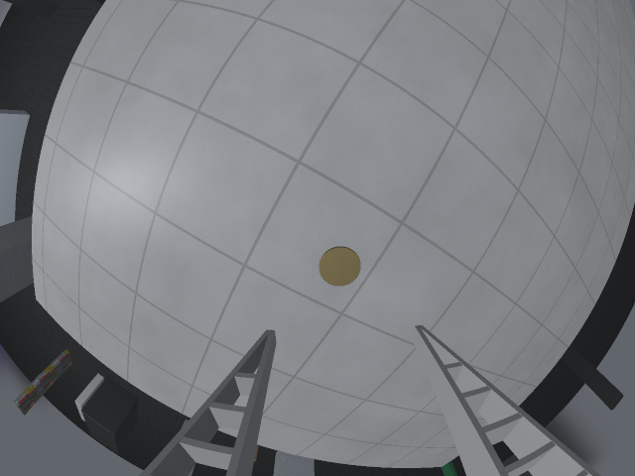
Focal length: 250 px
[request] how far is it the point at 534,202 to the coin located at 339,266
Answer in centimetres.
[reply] Roughly 13.4 cm.
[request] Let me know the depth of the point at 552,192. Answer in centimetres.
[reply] About 11.5 cm.
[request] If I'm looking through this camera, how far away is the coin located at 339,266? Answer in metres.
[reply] About 0.123 m from the camera.
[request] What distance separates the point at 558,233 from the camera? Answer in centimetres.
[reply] 12.3 cm.
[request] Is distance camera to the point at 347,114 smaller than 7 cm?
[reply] no
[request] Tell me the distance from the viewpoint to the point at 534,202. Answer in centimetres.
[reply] About 11.7 cm from the camera.
